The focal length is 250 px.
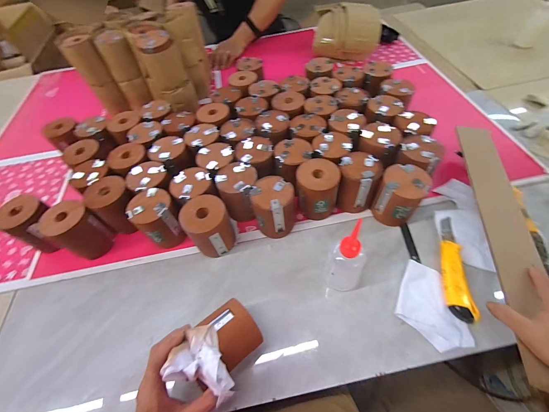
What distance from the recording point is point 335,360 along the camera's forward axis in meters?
0.389

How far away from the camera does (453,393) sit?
0.909 meters

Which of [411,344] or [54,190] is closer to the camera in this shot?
[411,344]

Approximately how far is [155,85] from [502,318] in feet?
2.974

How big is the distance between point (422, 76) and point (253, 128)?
0.645 metres

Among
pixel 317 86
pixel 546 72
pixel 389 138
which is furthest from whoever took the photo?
pixel 546 72

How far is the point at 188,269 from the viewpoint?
0.495 meters

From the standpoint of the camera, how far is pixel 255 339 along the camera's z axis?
1.161ft

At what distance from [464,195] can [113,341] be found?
715 mm

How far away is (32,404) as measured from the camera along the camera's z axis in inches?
15.43

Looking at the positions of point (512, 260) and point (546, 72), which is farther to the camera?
point (546, 72)

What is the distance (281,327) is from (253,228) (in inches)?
7.84

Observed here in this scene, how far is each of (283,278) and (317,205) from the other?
15.0 centimetres

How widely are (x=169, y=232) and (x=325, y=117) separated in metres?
0.414

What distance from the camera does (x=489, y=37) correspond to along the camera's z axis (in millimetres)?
1010

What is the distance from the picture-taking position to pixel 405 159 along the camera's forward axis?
0.487m

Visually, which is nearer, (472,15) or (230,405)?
(230,405)

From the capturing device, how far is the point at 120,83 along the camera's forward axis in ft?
2.456

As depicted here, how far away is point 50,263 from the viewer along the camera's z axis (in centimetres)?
53.0

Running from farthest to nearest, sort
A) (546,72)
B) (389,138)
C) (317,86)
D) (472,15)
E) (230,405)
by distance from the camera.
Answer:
(472,15)
(546,72)
(317,86)
(389,138)
(230,405)

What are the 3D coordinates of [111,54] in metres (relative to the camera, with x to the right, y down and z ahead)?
(-0.441, -0.410, 0.689)

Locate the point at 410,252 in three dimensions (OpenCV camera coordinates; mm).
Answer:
(257, 88, 480)

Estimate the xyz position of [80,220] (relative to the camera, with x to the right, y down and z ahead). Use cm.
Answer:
(-35.6, 2.6, 46.6)
